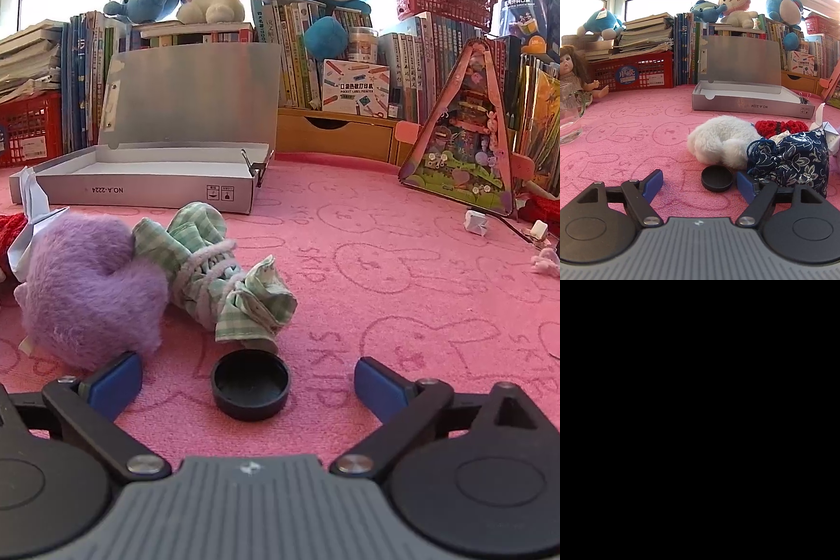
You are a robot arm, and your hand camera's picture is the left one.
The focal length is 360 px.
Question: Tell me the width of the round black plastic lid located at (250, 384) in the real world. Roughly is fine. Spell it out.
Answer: Thirty-three millimetres.

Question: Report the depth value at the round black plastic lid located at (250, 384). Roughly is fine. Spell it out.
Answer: One hundred forty-nine millimetres.

